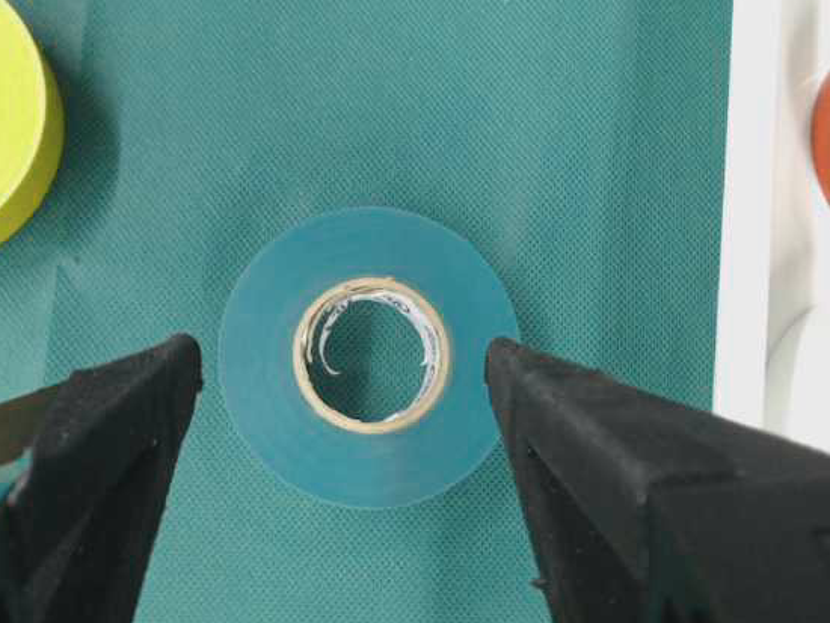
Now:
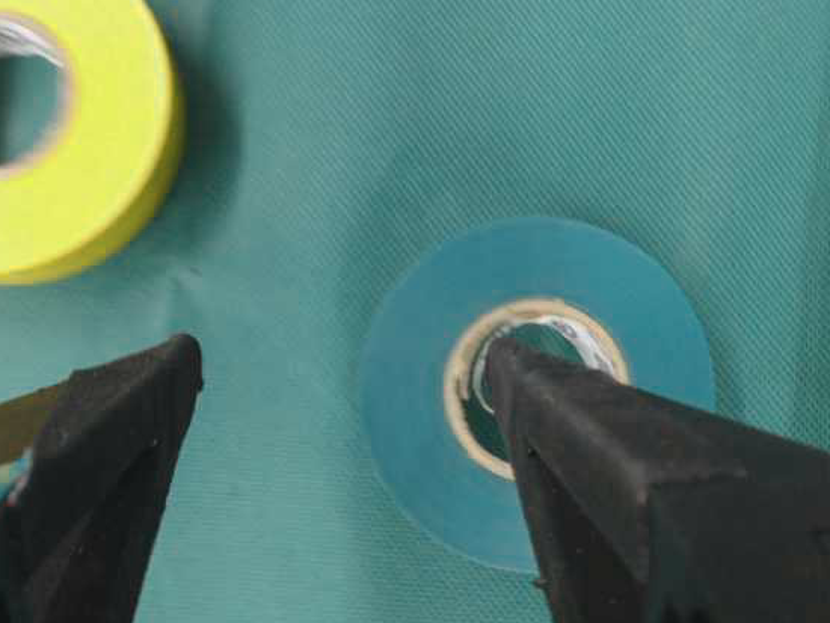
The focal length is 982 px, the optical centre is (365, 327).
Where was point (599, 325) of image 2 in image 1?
[426, 300]
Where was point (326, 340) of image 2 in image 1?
[193, 317]
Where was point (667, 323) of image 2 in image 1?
[481, 296]
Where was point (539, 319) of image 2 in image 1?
[373, 294]
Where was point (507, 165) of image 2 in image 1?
[350, 164]
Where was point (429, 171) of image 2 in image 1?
[282, 170]
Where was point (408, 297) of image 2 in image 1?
[260, 277]
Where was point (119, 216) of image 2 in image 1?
[5, 209]
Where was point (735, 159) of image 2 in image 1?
[543, 158]
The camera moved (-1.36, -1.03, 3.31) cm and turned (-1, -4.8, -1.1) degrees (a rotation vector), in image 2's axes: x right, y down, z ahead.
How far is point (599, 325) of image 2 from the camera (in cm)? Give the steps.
Same point in image 1: (426, 300)
Lens distortion: small
With the camera's turn undone = (426, 300) rotated by (1, 4.8, 1.1) degrees = (510, 284)
Shift in x = 510 − 599 = -89 px
Pixels from centre = 510 − 365 = 145 px
Depth = (focal length × move right − pixels from centre × move ahead) ÷ shift = (982 × (-1.36) − 145 × 3.31) ÷ (-89) = (-1335.52 − 479.95) ÷ (-89) = -1815.47 ÷ (-89) = 20.4 cm
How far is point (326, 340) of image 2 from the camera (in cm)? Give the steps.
Same point in image 1: (193, 317)
Lens distortion: small
With the camera's turn undone = (193, 317) rotated by (1, 4.8, 1.1) degrees = (277, 298)
Shift in x = 277 − 326 = -49 px
Pixels from centre = 277 − 365 = -88 px
Depth = (focal length × move right − pixels from centre × move ahead) ÷ shift = (982 × (-1.36) − (-88) × 3.31) ÷ (-49) = (-1335.52 − (-291.28)) ÷ (-49) = -1044.24 ÷ (-49) = 21.3 cm
